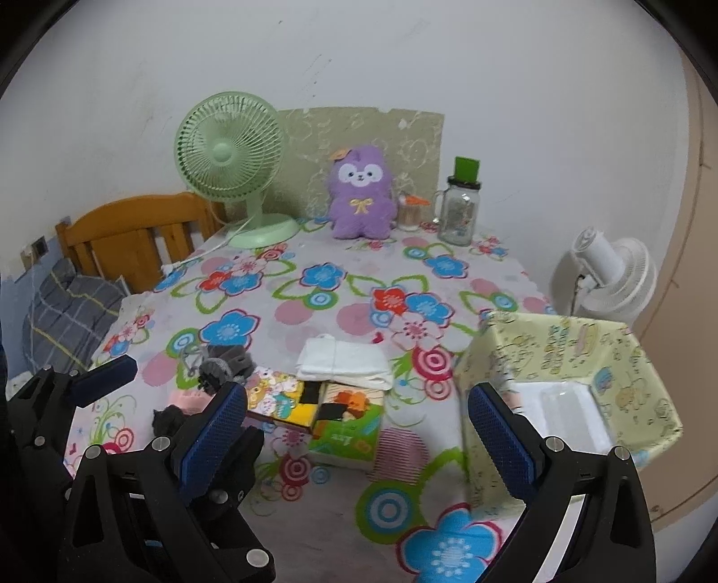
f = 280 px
Edge to edge, how wide is the purple plush toy?
about 12.7 centimeters
depth of the purple plush toy
about 52.9 centimeters
